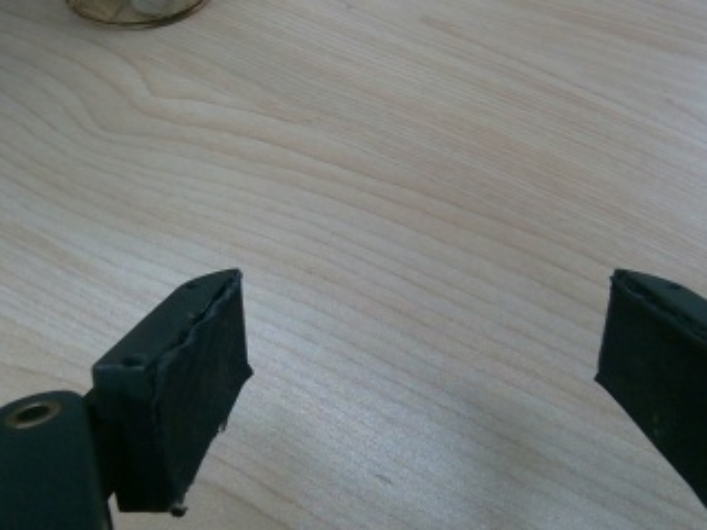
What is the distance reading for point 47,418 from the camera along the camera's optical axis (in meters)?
0.064

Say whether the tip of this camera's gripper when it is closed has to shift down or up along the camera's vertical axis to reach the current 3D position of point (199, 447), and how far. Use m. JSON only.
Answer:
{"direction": "down", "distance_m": 0.023}

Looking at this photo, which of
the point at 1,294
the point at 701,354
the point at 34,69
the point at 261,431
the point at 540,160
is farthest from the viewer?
the point at 34,69

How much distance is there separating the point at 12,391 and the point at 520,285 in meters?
0.149

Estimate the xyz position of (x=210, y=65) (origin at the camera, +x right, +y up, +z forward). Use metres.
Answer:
(-0.061, 0.086, 0.209)

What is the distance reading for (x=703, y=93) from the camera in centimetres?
20.2

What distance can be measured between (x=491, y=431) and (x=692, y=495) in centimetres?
5.4

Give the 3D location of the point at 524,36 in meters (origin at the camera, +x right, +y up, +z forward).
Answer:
(0.081, 0.108, 0.222)

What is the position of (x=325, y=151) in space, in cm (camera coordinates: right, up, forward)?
(-1.0, 4.3, 18.2)

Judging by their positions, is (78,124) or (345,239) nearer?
(345,239)

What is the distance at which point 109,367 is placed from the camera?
6.5 cm

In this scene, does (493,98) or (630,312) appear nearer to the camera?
(630,312)

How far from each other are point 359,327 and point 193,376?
2.89 inches

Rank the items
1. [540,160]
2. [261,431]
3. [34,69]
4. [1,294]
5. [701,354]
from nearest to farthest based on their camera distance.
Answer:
[701,354]
[261,431]
[1,294]
[540,160]
[34,69]

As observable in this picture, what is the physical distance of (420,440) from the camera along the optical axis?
0.418 feet

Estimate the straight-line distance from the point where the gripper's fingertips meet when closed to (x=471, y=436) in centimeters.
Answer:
4.6

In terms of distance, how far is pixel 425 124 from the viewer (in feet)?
0.624

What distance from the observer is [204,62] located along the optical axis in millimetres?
209

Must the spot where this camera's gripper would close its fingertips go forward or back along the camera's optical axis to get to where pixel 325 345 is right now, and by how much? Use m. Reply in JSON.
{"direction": "forward", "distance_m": 0.030}

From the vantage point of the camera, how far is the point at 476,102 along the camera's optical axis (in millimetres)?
197

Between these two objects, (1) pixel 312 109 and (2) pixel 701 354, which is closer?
(2) pixel 701 354

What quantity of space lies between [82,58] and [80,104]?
3.0 centimetres

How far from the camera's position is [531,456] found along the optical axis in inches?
4.91

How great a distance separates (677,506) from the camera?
118 mm

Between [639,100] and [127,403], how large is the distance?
0.222 metres

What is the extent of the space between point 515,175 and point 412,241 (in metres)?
0.051

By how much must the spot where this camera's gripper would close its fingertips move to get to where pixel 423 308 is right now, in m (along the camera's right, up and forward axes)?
(0.006, -0.007, 0.036)
